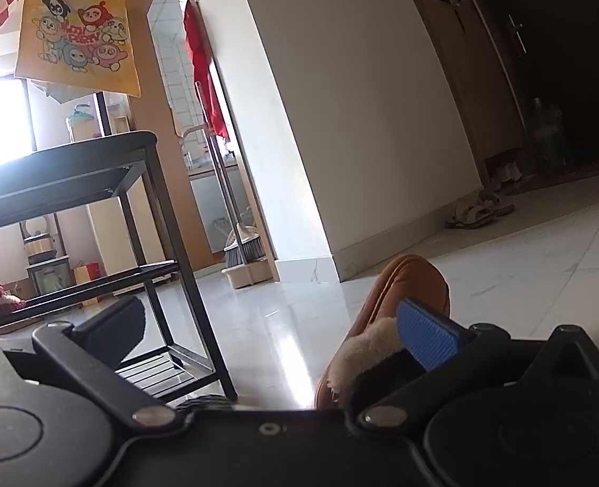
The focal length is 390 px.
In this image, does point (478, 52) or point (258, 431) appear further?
point (478, 52)

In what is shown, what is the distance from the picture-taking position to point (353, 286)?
3.940 feet

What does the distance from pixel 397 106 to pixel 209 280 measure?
55.89 inches

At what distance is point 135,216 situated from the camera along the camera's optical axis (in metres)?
2.772

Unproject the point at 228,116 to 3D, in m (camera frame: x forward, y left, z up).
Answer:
(1.552, 0.287, 0.517)

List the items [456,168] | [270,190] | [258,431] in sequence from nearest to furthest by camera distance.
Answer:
[258,431] → [270,190] → [456,168]

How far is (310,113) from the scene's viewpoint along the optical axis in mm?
1314

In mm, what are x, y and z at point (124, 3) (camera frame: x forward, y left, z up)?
(830, 455, 627)

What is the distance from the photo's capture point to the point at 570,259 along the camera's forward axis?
730 mm

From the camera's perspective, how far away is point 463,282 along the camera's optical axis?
884mm

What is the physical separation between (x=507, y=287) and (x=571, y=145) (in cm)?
217.4

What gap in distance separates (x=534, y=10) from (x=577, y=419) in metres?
3.090

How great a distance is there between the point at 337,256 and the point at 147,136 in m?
0.837

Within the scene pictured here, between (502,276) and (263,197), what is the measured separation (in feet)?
3.138

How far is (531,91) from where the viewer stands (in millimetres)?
2331

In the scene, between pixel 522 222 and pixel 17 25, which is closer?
pixel 522 222

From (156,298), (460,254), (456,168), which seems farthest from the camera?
(456,168)

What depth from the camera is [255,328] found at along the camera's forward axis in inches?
41.54

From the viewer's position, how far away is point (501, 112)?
2141 mm

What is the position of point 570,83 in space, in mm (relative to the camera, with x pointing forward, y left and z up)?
(2073, -1871, 1030)

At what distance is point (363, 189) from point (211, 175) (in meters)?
1.842

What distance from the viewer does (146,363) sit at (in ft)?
3.068

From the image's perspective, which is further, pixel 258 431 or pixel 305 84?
pixel 305 84
